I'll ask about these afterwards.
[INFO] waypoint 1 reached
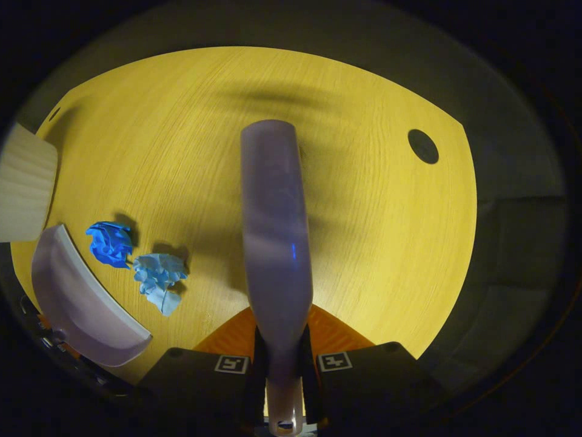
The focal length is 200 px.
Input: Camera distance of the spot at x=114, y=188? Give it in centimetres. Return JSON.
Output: {"result_cm": 16}
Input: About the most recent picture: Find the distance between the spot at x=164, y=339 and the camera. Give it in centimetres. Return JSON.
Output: {"result_cm": 15}
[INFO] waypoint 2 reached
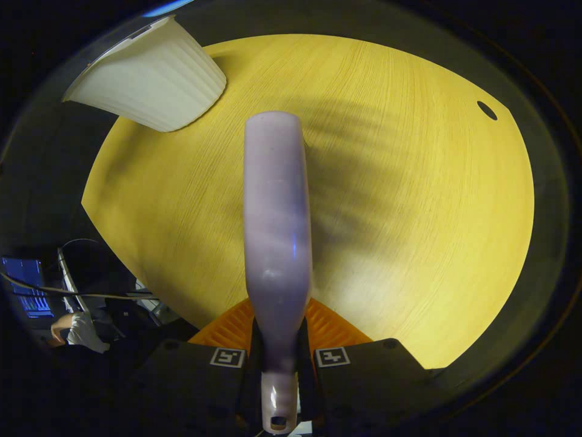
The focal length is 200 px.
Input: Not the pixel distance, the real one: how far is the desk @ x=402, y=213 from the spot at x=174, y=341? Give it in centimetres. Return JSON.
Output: {"result_cm": 18}
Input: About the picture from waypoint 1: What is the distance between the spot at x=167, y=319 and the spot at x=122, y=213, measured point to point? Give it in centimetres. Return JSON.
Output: {"result_cm": 15}
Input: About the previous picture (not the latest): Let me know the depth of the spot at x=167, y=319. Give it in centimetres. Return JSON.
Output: {"result_cm": 16}
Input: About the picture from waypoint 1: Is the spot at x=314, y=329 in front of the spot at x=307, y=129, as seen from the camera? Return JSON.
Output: {"result": true}
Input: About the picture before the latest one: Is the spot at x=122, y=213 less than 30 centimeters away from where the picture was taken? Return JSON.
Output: {"result": true}
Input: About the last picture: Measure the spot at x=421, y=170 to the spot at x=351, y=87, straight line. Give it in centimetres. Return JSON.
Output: {"result_cm": 12}
